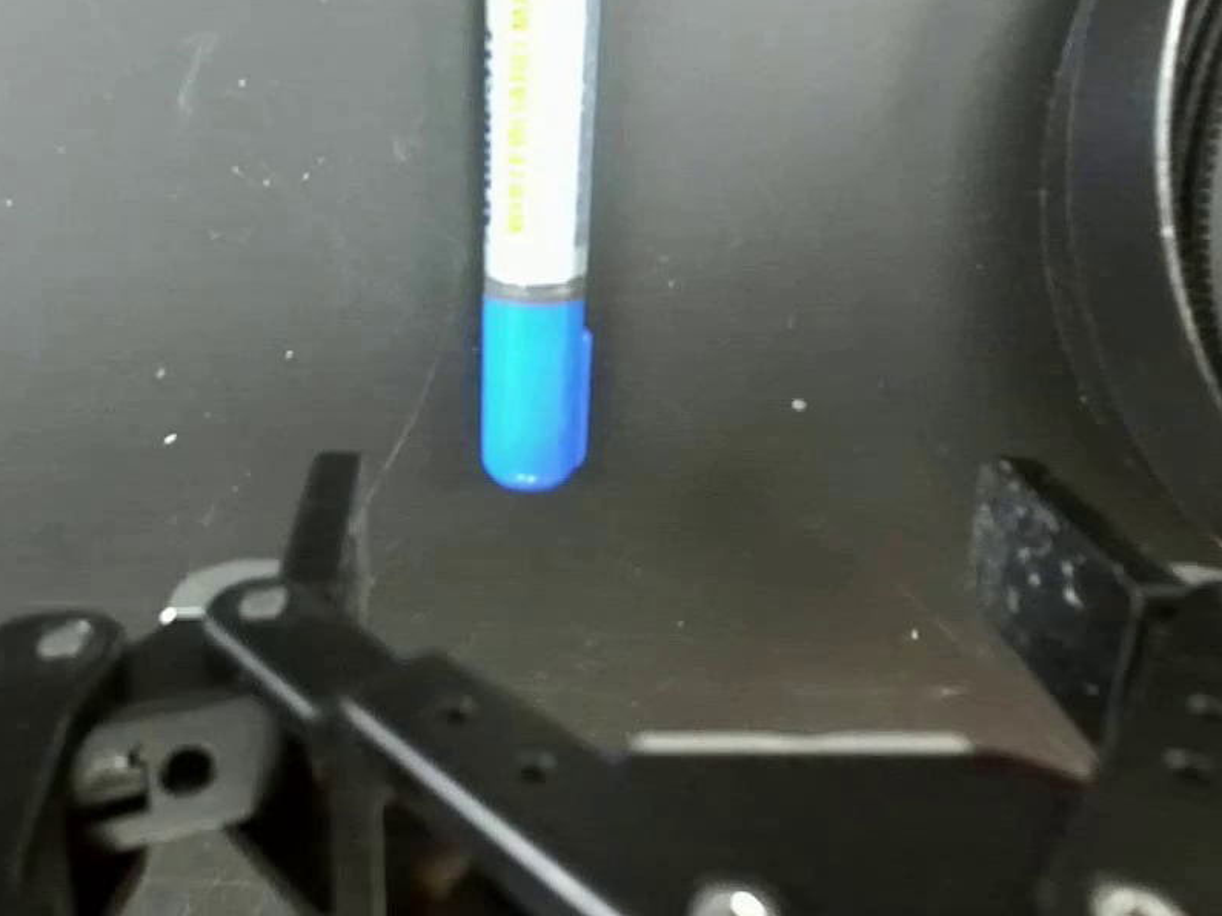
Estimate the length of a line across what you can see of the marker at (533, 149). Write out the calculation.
Physical size ≈ 1.8 cm
Edges: (488, 148), (591, 151)
Apparent size = sqrt((591 - 488)^2 + (151 - 148)^2) = 103 px
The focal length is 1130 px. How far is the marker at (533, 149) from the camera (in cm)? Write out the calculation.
Depth = focal length * physical size / apparent size = 1130 * 1.8 / 103 = 19.7 cm
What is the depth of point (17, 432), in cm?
21.1
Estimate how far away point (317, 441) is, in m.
0.215
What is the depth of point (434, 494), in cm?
22.0
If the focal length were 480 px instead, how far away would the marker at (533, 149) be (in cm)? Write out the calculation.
Depth = focal length * physical size / apparent size = 480 * 1.8 / 103 = 8.4 cm
